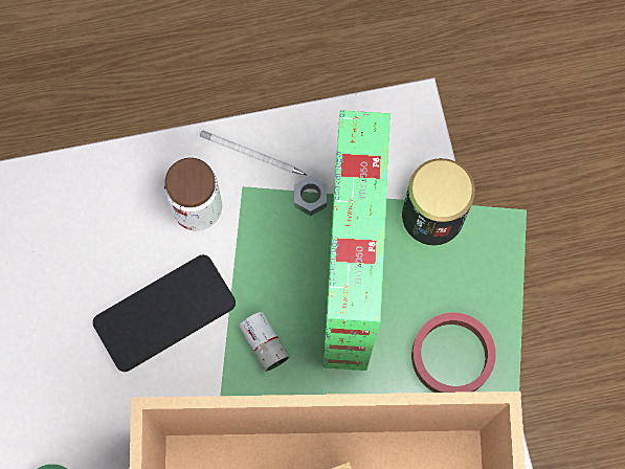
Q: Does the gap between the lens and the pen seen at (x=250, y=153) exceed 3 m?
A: No.
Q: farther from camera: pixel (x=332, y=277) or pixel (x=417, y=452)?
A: Pixel (x=417, y=452).
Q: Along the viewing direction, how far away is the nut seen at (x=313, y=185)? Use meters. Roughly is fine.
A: 1.5 m.
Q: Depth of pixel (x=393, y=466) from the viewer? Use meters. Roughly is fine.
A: 1.4 m.
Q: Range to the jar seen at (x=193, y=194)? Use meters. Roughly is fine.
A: 1.4 m.
